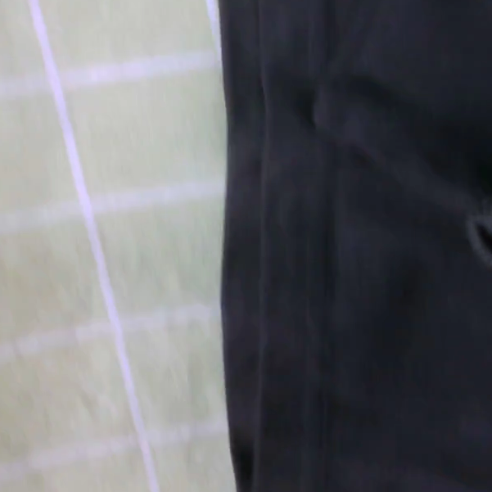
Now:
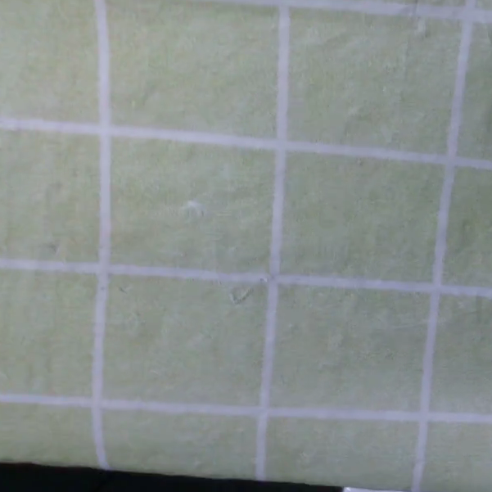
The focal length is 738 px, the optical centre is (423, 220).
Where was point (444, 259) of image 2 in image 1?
out of view
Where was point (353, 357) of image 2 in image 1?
out of view
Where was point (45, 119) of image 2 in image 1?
out of view
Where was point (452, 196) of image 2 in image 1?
out of view
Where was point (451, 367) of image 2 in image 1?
out of view
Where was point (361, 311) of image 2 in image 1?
out of view
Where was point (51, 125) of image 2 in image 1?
out of view
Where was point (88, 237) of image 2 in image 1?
out of view
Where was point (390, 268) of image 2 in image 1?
out of view
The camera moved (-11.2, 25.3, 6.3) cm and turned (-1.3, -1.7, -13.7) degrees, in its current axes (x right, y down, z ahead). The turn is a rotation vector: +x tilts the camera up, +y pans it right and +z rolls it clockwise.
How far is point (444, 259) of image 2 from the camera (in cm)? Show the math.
Match in image 1: out of view, so can't triangulate
Estimated depth ≈ 21.6 cm
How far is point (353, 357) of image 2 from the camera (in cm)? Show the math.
Match in image 1: out of view, so can't triangulate
Estimated depth ≈ 22.1 cm
